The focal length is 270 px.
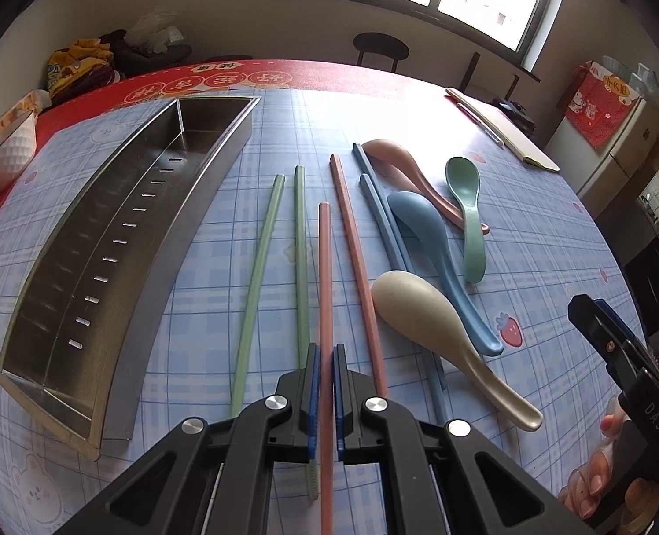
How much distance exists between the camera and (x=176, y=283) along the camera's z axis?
0.144 metres

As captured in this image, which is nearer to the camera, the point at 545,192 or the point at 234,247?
the point at 234,247

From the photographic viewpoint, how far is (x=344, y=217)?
192 millimetres

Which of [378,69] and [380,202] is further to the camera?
[378,69]

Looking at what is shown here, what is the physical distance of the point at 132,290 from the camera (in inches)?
3.77

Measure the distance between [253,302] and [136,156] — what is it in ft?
0.546

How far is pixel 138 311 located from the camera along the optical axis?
96 millimetres

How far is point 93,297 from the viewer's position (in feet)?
0.412

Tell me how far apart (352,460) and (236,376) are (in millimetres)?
79

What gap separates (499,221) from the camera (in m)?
0.236

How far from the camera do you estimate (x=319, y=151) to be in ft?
0.784

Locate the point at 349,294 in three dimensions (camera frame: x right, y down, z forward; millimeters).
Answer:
(12, 16, 160)

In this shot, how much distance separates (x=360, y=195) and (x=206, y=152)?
146 millimetres

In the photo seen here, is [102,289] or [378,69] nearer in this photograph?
[102,289]

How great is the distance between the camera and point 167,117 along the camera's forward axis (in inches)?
7.72

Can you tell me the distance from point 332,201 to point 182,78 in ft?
1.355

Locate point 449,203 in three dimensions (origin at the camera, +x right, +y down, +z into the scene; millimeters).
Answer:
(106, -58, 220)

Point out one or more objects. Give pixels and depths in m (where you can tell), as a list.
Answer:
- tabletop (525, 235): 0.235 m
- white bowl (8, 149)
- metal tray (120, 270): 0.140 m
- green chopstick (300, 262): 0.165 m
- cream spoon (432, 327): 0.135 m
